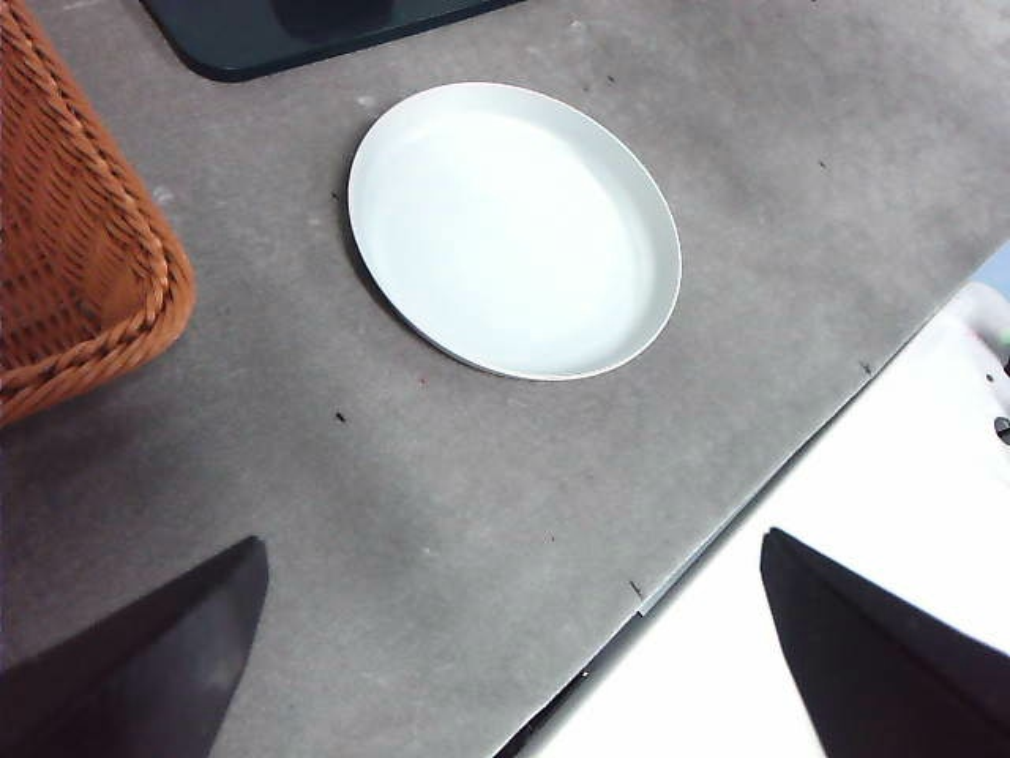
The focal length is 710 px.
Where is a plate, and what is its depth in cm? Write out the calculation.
Location: (513, 228)
Edge pixels: (366, 134), (661, 330)
Span in the image = √((661 − 366)² + (330 − 134)²) = 354 px
Physical span ≈ 18.7 cm
Distance = focal length × physical span / span in the image = 710 × 18.7 / 354 = 37.5 cm
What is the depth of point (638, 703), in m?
0.32
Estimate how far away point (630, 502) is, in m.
0.36
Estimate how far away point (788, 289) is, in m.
0.46
